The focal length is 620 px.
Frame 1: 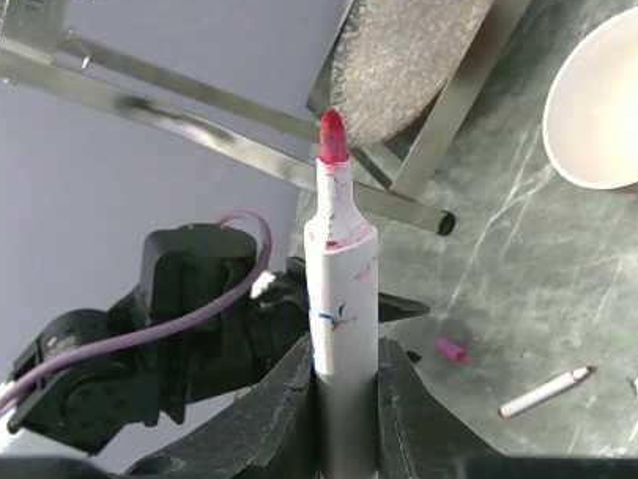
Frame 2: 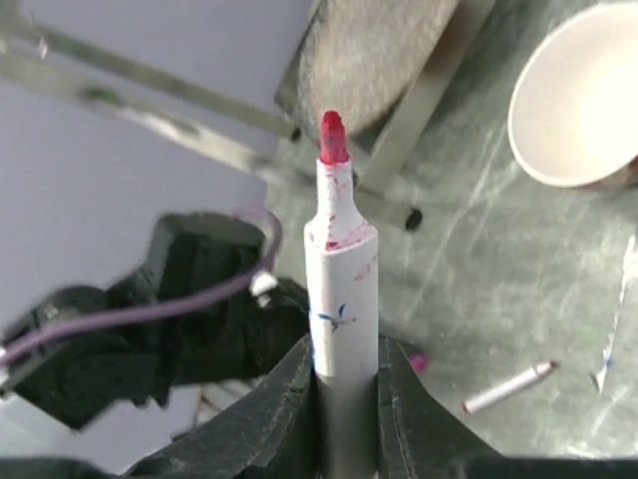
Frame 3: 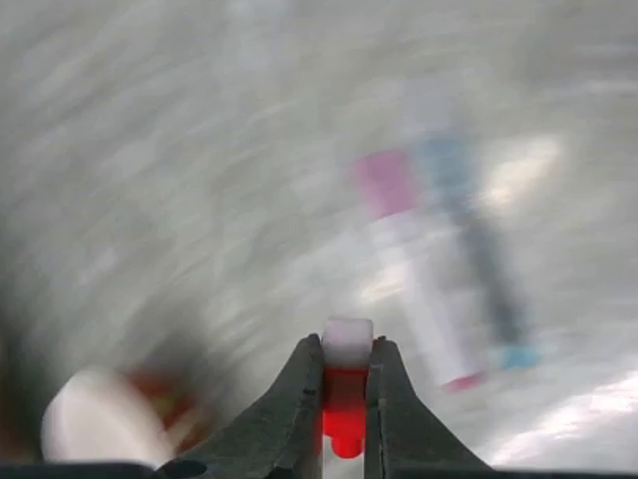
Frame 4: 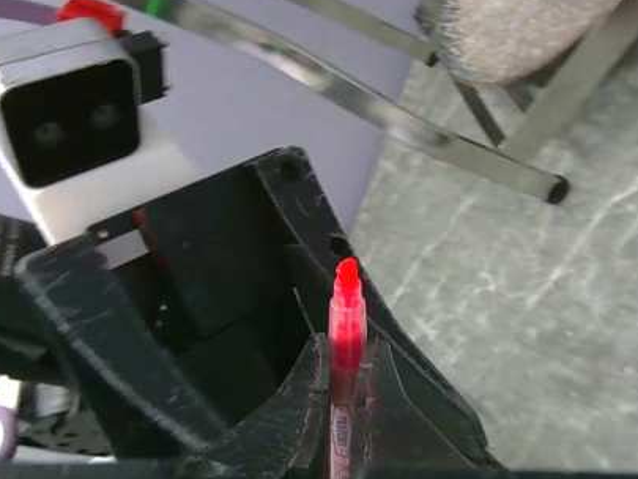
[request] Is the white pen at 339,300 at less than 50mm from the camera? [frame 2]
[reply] no
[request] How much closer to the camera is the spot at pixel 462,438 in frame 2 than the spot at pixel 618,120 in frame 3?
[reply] 160mm
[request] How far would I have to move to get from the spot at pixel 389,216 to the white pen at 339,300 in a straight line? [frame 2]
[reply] 446mm
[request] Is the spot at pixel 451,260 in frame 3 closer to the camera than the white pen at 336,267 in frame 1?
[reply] no
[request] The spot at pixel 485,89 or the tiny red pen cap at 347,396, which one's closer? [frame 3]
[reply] the tiny red pen cap at 347,396
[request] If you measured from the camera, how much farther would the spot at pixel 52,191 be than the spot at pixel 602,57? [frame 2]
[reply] 310mm
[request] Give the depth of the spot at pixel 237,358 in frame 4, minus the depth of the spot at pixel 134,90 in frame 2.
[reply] -532mm
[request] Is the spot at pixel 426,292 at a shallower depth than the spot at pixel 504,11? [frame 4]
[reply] no
